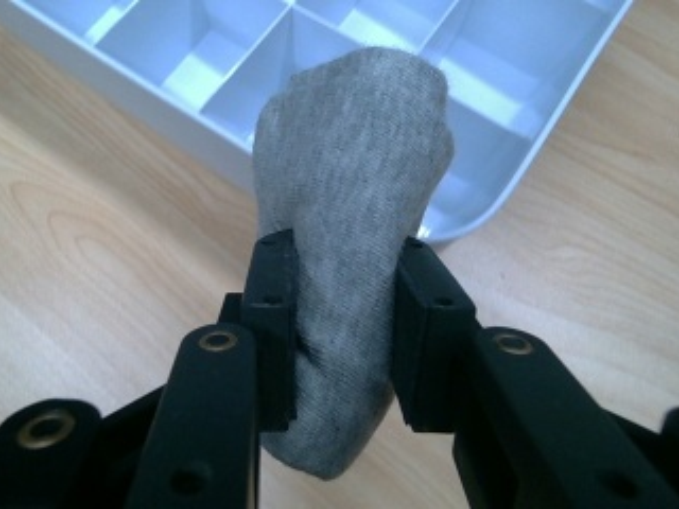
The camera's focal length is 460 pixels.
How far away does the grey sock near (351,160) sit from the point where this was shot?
8.6cm
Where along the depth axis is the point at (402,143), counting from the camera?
8.6cm
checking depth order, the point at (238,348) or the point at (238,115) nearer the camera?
The point at (238,348)
